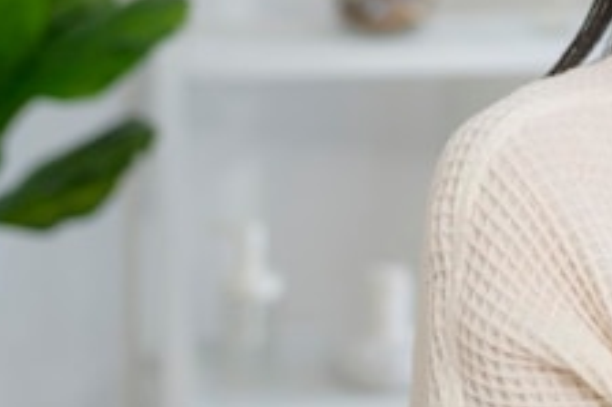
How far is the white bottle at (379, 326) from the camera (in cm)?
300.6
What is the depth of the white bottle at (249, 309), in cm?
309.2
